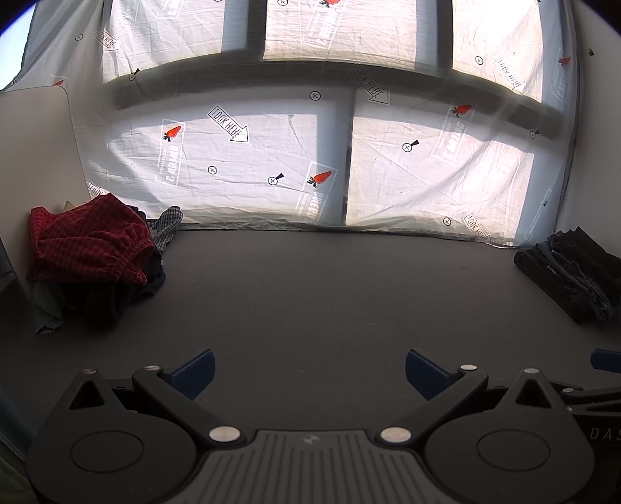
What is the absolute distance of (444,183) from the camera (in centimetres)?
81.9

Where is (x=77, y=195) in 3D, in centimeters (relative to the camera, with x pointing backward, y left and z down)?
(-61.4, 67.5, -25.9)

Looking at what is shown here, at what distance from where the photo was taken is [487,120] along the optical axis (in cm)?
67.5

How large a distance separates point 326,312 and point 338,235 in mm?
364

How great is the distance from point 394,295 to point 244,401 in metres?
0.395

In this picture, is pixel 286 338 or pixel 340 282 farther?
pixel 340 282

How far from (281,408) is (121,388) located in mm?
338

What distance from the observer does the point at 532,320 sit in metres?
0.550

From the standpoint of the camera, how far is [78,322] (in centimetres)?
49.3

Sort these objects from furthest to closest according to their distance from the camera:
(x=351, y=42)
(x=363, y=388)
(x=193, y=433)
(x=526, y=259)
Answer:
(x=526, y=259)
(x=351, y=42)
(x=363, y=388)
(x=193, y=433)

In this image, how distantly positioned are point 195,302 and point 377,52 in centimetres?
80.7

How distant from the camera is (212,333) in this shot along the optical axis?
19.92 inches

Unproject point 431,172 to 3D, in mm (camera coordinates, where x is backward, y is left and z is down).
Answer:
(-794, -372, -344)

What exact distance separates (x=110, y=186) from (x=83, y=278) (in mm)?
495

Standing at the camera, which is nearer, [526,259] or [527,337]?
[527,337]

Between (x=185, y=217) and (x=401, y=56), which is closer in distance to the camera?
(x=401, y=56)

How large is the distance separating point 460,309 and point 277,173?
62.0 cm

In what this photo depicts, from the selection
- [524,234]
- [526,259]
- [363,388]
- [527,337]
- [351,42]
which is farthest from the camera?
[524,234]

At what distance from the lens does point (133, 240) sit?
0.505 meters

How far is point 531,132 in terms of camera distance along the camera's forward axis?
26.35 inches

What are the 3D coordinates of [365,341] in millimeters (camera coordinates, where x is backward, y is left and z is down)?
(-506, -97, 101)

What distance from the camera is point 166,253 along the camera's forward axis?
754 millimetres

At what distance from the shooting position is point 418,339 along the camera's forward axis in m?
0.509
